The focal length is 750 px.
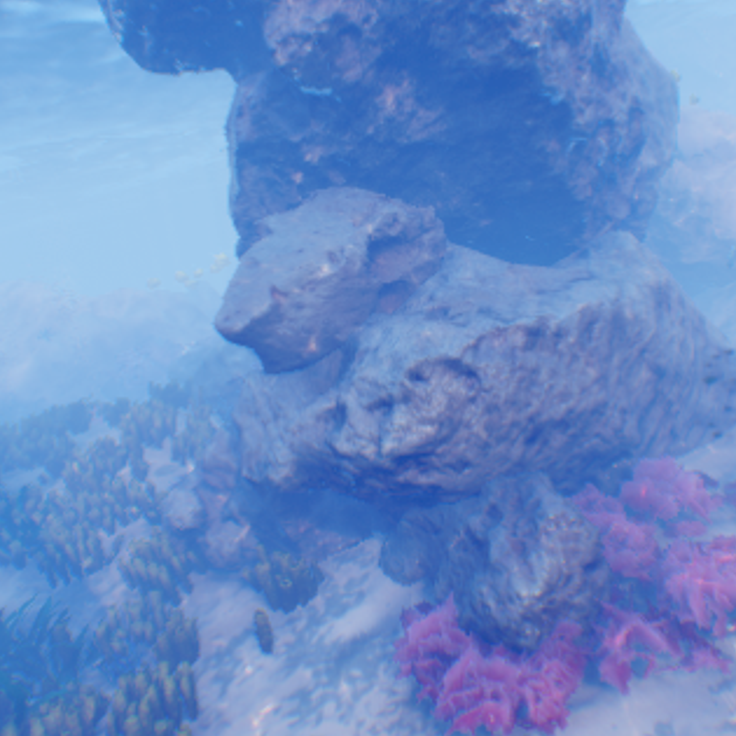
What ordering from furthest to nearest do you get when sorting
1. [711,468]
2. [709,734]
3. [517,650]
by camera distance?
[711,468]
[517,650]
[709,734]

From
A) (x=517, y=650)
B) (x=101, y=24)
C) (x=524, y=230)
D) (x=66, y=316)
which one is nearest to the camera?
(x=517, y=650)

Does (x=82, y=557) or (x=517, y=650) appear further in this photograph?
(x=82, y=557)

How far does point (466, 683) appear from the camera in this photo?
27.3 feet

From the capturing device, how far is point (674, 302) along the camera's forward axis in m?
12.1

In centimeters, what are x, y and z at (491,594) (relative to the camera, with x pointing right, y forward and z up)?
(138, 873, -238)

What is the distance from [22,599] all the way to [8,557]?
1.02 meters

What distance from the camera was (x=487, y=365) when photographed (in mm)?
9443

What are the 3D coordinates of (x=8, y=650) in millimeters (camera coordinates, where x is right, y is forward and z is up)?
(-4605, 10566, -3485)

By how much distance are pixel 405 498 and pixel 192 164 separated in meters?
58.5

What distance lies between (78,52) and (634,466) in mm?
23223

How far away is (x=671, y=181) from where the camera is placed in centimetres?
1898

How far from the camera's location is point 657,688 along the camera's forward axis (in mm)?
8256

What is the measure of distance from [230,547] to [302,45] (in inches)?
297

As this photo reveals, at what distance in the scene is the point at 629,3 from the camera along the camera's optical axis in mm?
34250

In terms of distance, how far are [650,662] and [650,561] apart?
160cm

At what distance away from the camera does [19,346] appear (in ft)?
100

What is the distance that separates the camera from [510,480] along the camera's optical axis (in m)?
9.82

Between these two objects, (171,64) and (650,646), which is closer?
(650,646)

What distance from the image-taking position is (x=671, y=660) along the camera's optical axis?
8569 mm

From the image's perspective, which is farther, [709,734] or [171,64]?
[171,64]

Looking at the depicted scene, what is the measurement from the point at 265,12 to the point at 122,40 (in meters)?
2.78

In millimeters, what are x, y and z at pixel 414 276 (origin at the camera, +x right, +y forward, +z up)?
(757, 11818, 1532)
